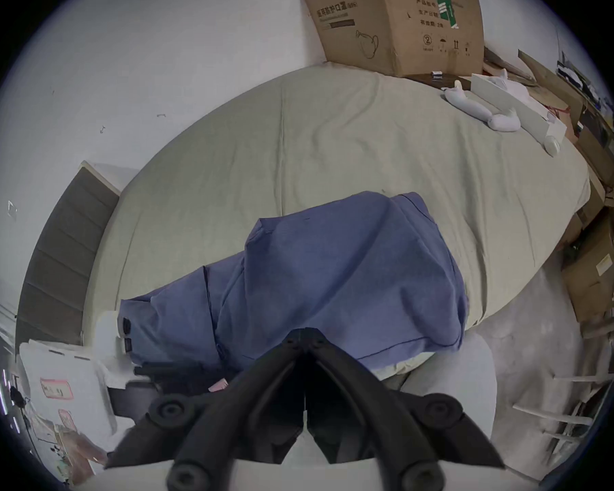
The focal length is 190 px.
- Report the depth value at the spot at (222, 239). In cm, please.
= 26.7
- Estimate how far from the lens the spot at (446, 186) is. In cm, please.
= 20.0
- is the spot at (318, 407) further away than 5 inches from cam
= No
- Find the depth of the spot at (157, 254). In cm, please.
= 31.4
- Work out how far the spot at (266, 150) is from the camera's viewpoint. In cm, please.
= 34.6
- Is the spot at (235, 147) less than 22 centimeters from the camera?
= No
